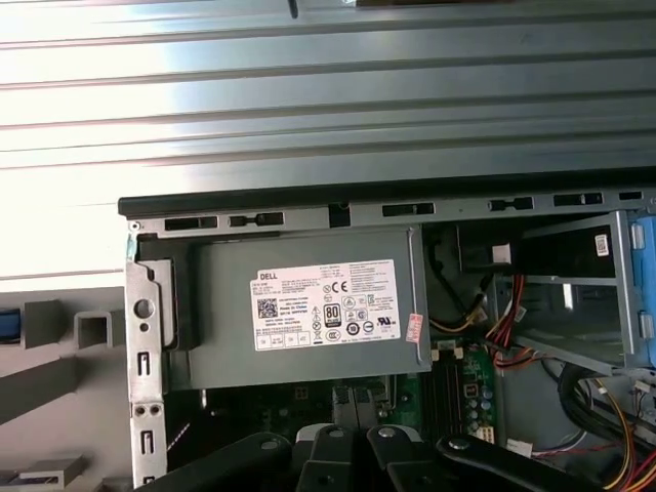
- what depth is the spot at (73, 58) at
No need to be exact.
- Around 38 centimetres.
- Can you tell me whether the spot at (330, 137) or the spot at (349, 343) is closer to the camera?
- The spot at (349, 343) is nearer.
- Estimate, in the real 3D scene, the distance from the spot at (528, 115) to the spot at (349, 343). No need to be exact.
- Just about 31 centimetres.
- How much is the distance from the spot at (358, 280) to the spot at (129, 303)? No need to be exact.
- The distance is about 12 centimetres.
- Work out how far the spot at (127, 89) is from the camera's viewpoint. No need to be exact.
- About 38 centimetres.
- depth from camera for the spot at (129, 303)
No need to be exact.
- I'd say 20 centimetres.
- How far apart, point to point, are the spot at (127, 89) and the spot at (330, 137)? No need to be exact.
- They're about 20 centimetres apart.
